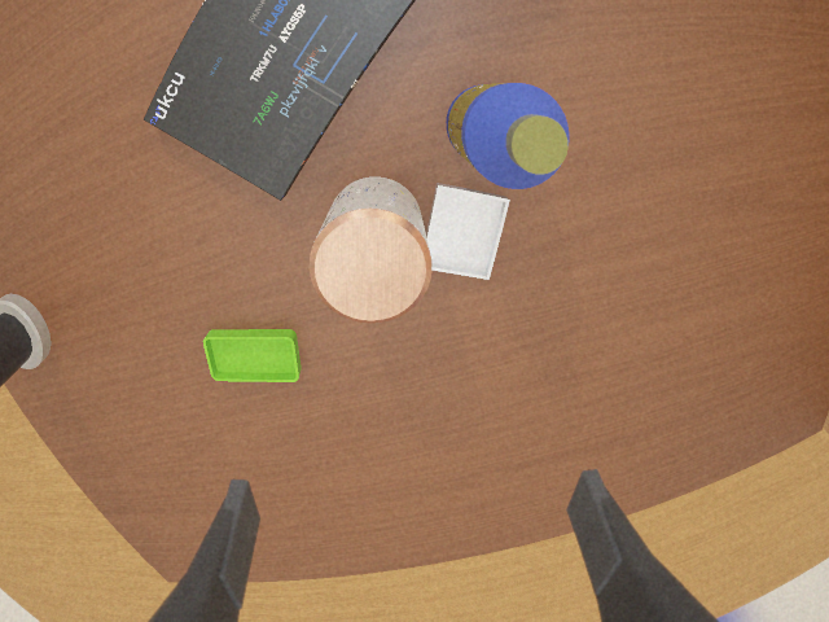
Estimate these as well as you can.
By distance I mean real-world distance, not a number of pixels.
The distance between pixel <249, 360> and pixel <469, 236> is 23 cm.
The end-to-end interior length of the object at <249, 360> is 8 cm.
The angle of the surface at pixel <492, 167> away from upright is 35 deg.
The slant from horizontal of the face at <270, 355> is 0 deg.
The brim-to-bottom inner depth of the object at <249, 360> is 1 cm.
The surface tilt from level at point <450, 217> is 0 deg.
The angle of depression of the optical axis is 63 deg.
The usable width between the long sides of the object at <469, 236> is 5 cm.
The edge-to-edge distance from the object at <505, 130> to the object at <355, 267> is 5 cm.
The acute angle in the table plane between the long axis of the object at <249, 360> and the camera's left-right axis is 0 deg.
